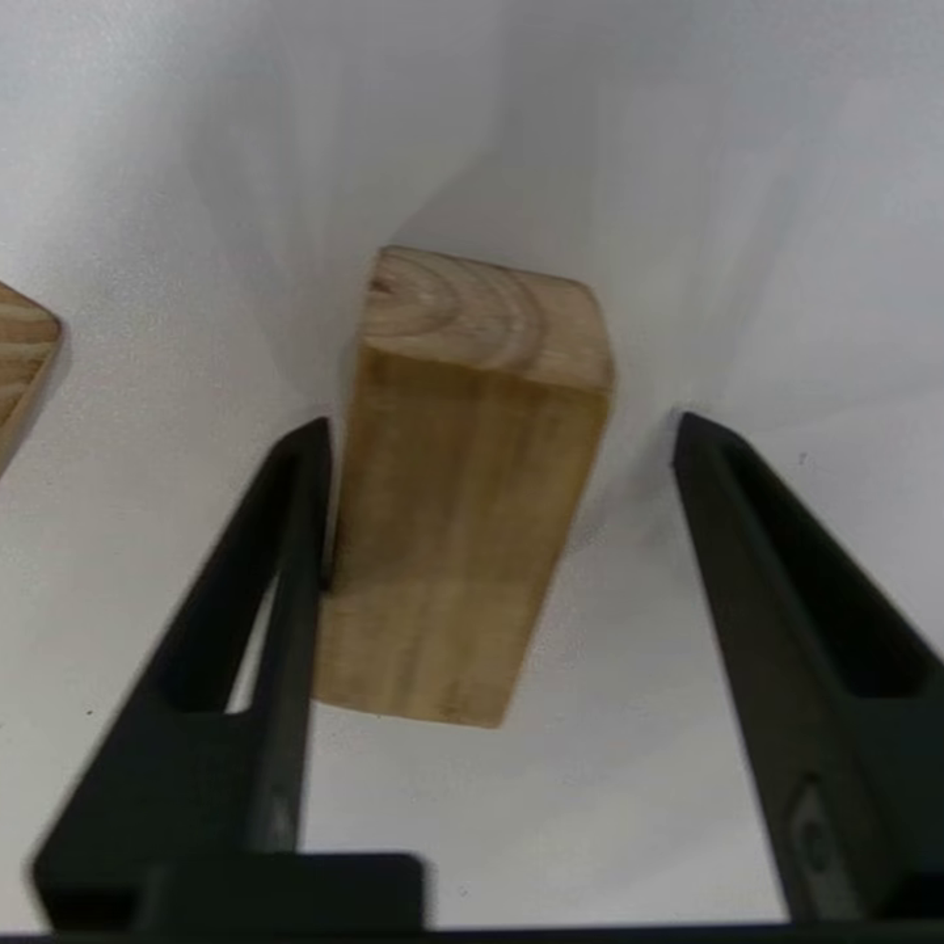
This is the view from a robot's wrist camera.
Let's figure out how wide the wooden block at pixel (483, 391) is.
1) 31 millimetres 2) 19 millimetres
1) 31 millimetres

Estimate the physical length of the wooden block at pixel (483, 391) from the picture.
1) 71 millimetres 2) 144 millimetres
1) 71 millimetres

